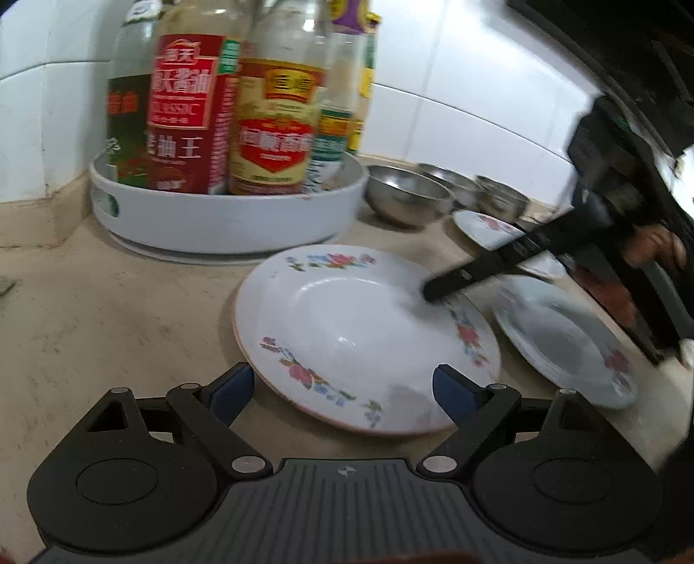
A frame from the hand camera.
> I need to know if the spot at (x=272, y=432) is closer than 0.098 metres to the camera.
no
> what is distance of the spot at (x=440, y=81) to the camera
0.451 metres
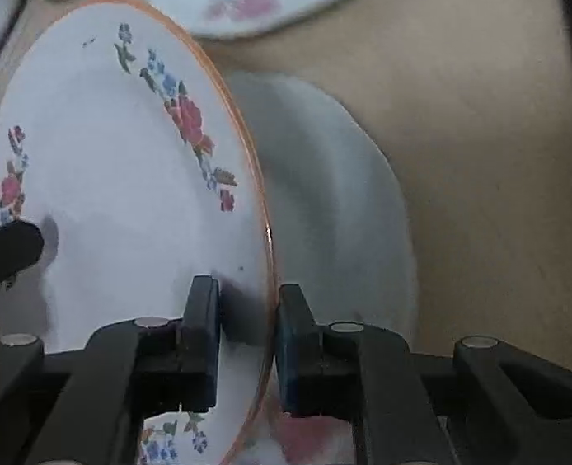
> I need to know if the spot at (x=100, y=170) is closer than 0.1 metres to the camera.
no
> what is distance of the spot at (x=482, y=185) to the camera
0.190 metres
